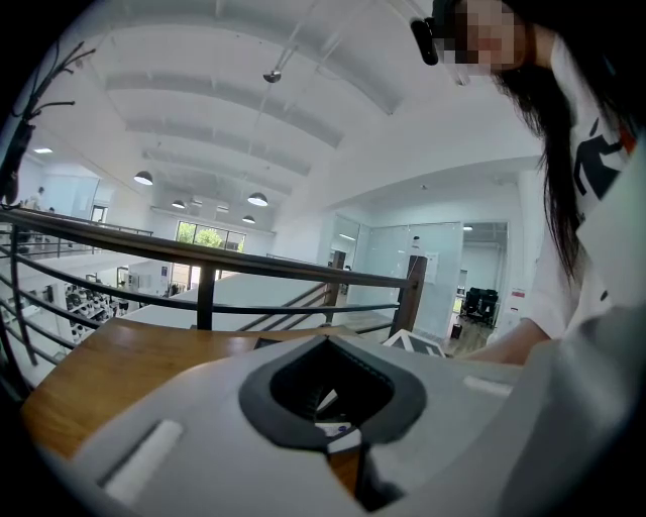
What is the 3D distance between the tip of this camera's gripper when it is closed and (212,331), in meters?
0.57

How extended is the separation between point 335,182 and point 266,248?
348.2 centimetres

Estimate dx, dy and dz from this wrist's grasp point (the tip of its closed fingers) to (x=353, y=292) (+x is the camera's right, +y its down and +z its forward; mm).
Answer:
(805, 872, 4060)

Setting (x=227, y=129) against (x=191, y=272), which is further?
(x=191, y=272)

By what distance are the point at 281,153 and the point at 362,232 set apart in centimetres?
307.5

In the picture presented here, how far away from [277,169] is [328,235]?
2.48 metres

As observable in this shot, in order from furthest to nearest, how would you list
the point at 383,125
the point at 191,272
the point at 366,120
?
the point at 191,272 → the point at 366,120 → the point at 383,125

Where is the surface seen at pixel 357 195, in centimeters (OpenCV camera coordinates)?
(51.7, -100.2, 225.2)

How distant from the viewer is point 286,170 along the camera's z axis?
152.87 inches

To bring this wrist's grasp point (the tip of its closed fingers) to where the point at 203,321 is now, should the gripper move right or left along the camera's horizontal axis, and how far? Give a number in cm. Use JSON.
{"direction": "left", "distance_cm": 48.4}

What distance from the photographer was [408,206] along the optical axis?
329.9 cm

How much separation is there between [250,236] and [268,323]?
12.924 feet

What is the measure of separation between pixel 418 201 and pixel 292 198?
3675 millimetres

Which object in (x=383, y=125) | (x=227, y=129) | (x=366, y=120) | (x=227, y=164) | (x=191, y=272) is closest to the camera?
(x=383, y=125)

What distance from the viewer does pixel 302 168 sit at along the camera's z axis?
3.81 m

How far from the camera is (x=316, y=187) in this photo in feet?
11.20

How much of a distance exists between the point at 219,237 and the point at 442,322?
6794 mm

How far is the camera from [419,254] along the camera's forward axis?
307.9cm

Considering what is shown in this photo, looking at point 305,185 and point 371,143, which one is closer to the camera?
point 371,143

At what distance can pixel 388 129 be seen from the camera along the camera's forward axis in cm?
178.0

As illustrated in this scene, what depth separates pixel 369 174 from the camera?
2037 mm

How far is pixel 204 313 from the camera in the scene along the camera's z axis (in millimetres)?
487

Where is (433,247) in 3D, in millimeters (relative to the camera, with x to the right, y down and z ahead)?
(2303, -243, 2830)

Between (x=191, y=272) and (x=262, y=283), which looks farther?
(x=191, y=272)

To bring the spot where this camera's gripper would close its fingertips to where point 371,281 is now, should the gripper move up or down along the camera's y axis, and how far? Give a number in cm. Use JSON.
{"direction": "down", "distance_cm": 9.3}

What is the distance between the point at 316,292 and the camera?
2.46 m

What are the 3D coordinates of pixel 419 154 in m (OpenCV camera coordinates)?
(1.087, -1.202, 1.385)
